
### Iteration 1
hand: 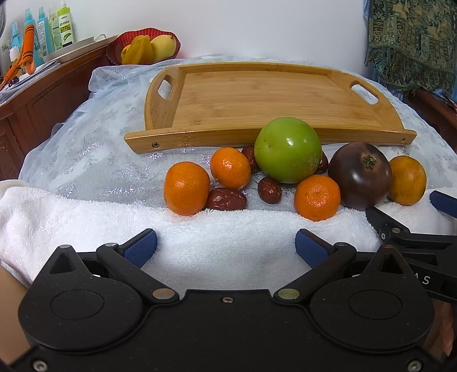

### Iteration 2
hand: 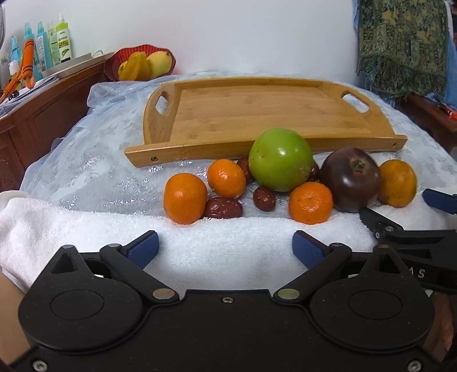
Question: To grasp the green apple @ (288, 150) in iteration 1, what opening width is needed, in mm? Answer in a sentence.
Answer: The green apple @ (288, 150) in iteration 1 has a width of 56 millimetres.

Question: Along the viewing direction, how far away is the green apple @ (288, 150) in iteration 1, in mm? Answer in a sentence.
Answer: The z-distance from the camera to the green apple @ (288, 150) in iteration 1 is 161 millimetres.

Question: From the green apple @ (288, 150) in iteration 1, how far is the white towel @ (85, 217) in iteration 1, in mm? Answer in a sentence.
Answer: From the green apple @ (288, 150) in iteration 1 to the white towel @ (85, 217) in iteration 1 it is 181 millimetres.

